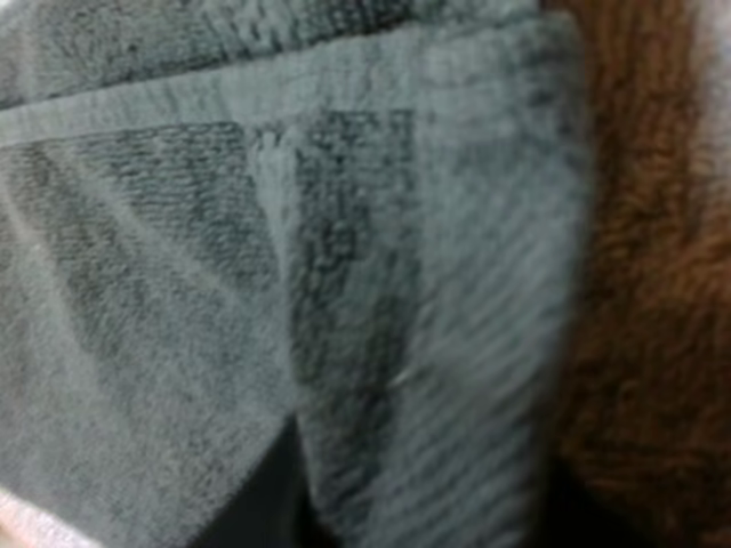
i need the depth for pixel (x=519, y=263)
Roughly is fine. 0.09 metres
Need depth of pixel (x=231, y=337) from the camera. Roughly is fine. 0.16 metres
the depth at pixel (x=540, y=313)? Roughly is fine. 0.09 metres
